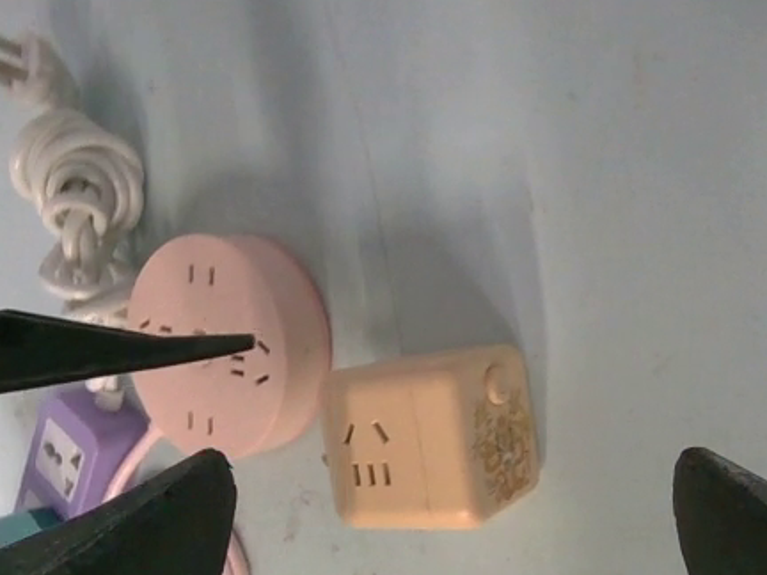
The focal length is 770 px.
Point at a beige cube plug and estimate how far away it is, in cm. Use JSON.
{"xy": [428, 428], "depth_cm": 24.5}
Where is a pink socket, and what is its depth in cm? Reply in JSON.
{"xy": [219, 286], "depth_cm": 32.3}
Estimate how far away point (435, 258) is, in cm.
30.2
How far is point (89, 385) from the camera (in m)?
0.38
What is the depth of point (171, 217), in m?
0.37
